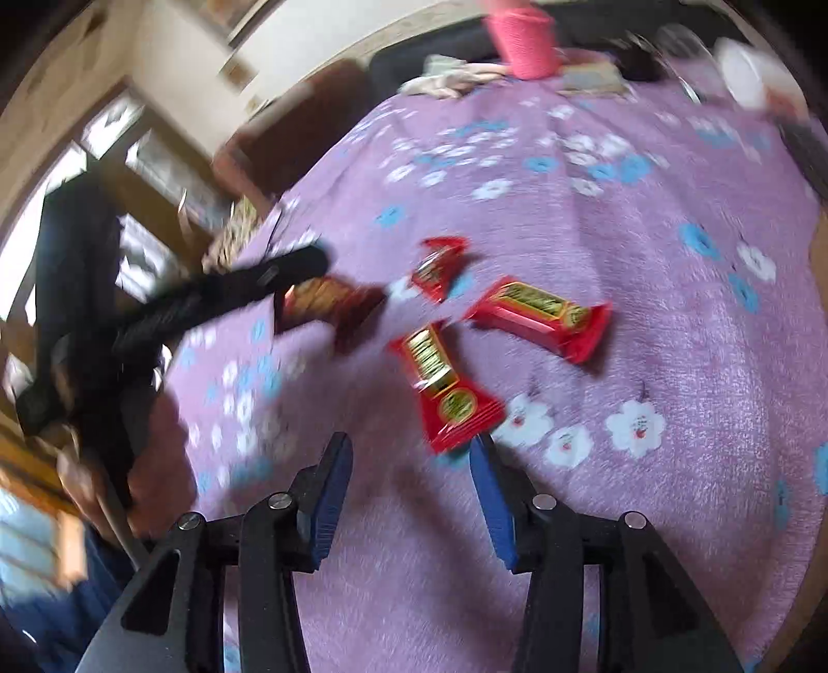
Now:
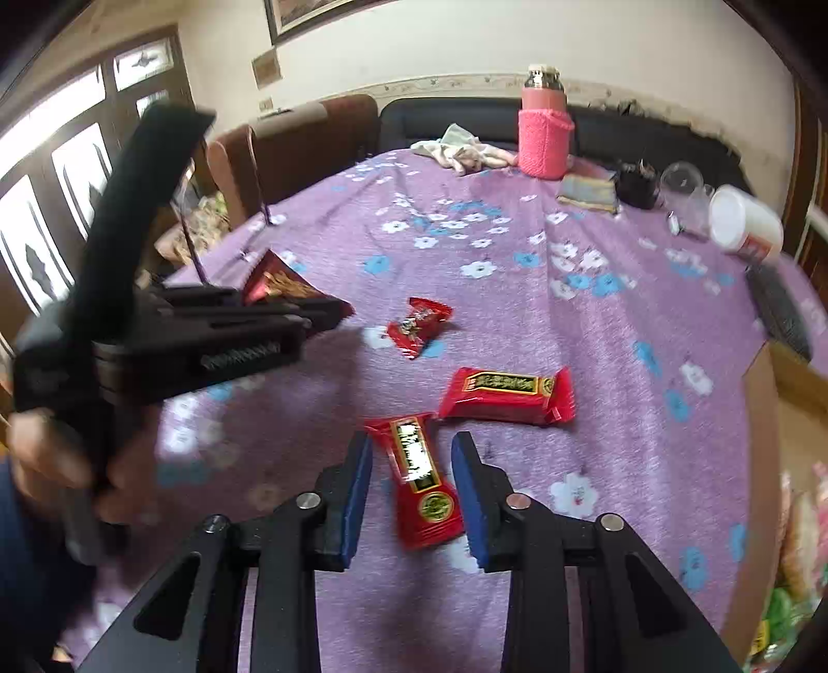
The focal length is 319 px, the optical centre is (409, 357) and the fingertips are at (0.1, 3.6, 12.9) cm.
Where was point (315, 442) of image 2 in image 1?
[359, 413]
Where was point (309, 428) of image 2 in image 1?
[352, 401]
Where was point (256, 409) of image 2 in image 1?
[304, 395]
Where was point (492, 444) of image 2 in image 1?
[536, 379]
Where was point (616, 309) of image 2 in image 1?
[652, 194]
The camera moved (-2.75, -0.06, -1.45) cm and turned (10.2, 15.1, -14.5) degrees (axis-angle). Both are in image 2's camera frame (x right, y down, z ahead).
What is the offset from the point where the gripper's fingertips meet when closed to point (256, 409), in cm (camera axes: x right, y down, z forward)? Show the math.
Match in image 1: (304, 395)
Lens distortion: too large to triangulate
Depth ≈ 18.0 cm
Right of the camera ≈ -9.4 cm
Down from the camera ≈ 3.2 cm
From the fingertips = (right, down, depth) - fingertips = (-9.4, 3.2, 18.0) - (0.1, 3.6, 12.9) = (-9.5, -0.4, 5.1) cm
Between the fingers? no
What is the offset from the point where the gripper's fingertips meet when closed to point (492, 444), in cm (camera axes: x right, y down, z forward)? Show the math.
Match in image 1: (536, 379)
Lens distortion: small
Corrected for the turn = (536, 379) rotated by (-10.2, -15.1, 14.5) degrees = (433, 454)
Disparity in x = 433 - 492 = -59 px
Pixels from centre = 433 - 409 = 24 px
Depth = (focal length · move right - pixels from centre · move ahead) / disparity = (319 · (-2.75) - 24 · (-1.45)) / (-59) = (-877.25 - (-34.8)) / (-59) = -842.45 / (-59) = 14.3 cm
Right of the camera ≈ 3.9 cm
Down from the camera ≈ 4.1 cm
From the fingertips = (right, down, depth) - fingertips = (3.9, 4.1, 14.3) - (0.1, 3.6, 12.9) = (3.8, 0.5, 1.4) cm
Between the fingers? maybe
